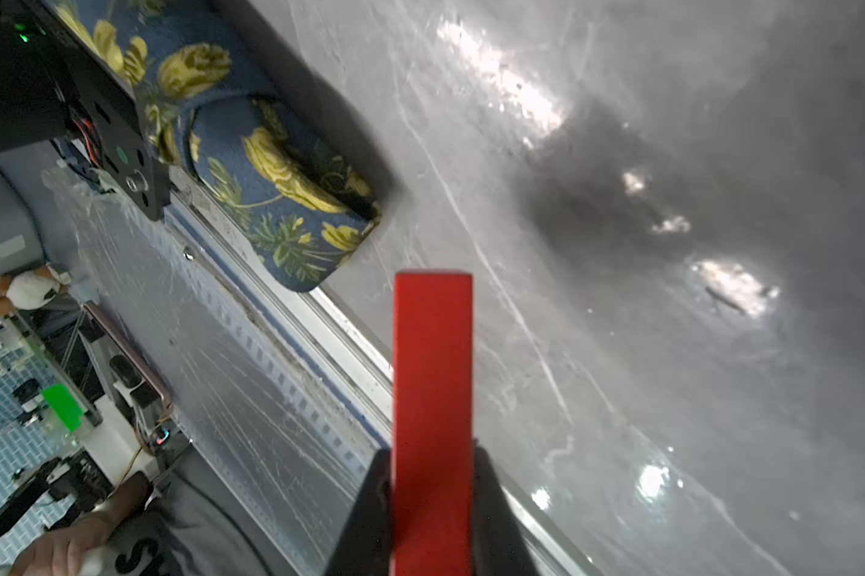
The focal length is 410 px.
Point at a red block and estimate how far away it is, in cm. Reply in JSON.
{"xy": [432, 387], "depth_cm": 7.4}
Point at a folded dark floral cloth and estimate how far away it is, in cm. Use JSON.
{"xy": [229, 136], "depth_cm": 13.6}
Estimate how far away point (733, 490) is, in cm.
11.9
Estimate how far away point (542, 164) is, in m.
0.108
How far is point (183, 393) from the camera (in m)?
0.505
